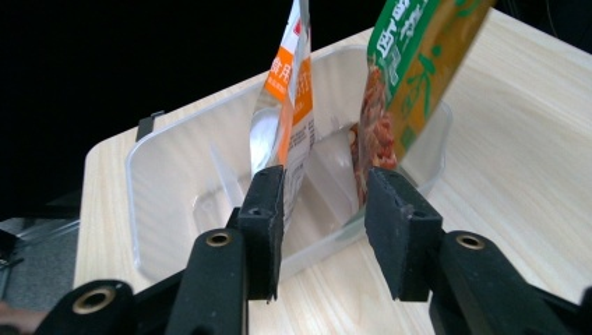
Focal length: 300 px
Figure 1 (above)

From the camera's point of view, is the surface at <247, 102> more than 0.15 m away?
Yes.

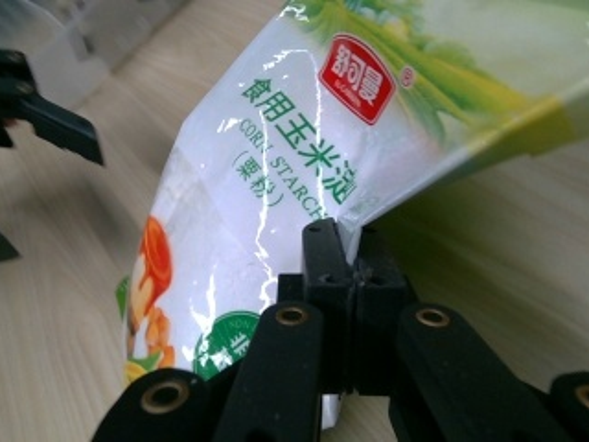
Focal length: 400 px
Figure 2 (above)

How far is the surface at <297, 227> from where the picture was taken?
0.117 m.

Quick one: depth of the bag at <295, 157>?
0.124 m.

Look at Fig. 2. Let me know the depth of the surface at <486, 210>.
0.160 m.

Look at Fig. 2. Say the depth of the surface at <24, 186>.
0.321 m.

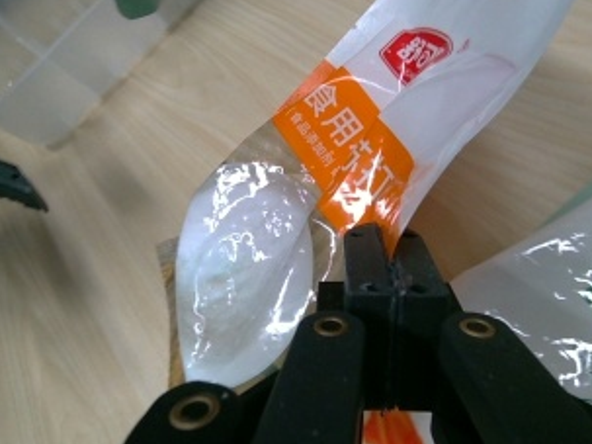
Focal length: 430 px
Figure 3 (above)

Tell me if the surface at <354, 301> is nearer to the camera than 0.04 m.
No.

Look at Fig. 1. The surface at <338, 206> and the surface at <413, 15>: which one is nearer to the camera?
The surface at <413, 15>.

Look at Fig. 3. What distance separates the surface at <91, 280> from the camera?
0.260 m.

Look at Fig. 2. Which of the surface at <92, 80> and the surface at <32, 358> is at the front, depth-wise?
The surface at <32, 358>.

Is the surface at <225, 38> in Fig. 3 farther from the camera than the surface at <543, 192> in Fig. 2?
Yes.

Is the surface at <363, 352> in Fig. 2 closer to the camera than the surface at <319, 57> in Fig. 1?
Yes.

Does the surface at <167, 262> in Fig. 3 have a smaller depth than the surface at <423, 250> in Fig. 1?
No.

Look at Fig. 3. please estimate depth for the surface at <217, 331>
0.162 m.

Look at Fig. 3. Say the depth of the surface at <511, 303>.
0.109 m.

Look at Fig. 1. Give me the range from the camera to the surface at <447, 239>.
0.070 m.

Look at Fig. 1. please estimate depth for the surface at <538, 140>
0.288 m.

